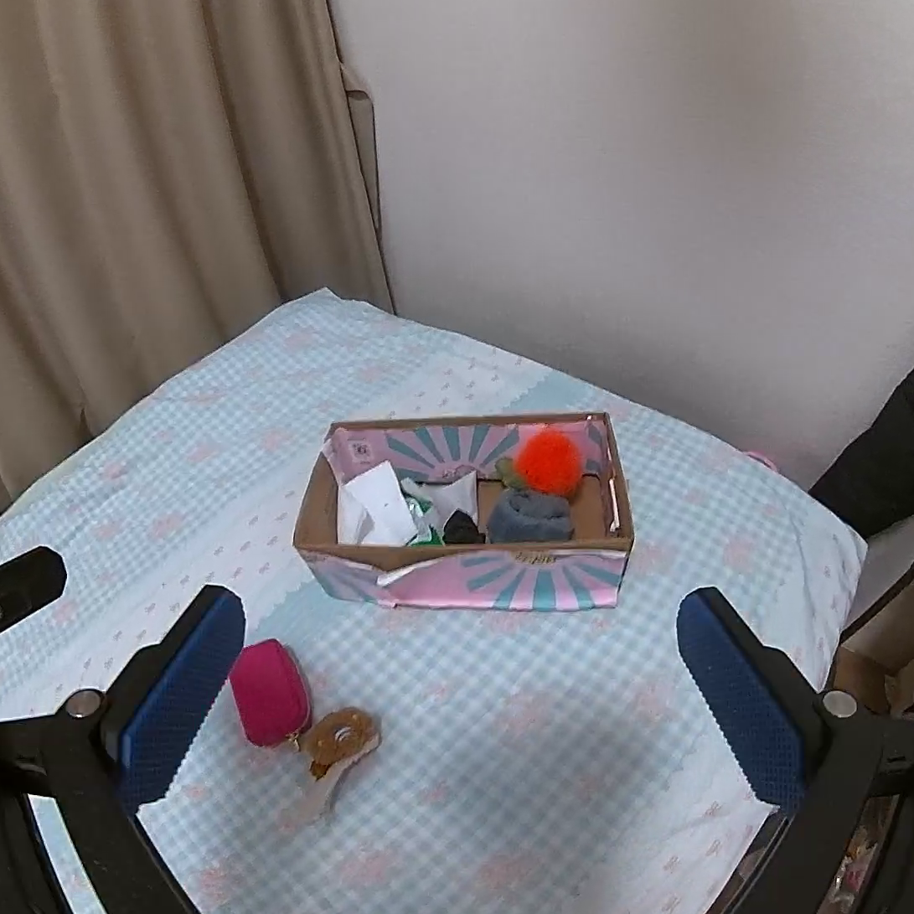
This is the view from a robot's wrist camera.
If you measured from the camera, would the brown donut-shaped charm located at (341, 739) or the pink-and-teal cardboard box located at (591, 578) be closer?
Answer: The brown donut-shaped charm is closest.
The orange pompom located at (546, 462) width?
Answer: 7.3 centimeters wide.
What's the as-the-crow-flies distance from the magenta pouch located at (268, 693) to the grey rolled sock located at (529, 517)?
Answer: 31.0 centimeters or so.
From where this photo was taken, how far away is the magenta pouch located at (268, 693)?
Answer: Approximately 43.2 centimeters.
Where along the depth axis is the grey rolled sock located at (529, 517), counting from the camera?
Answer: It's about 49.8 centimeters away.
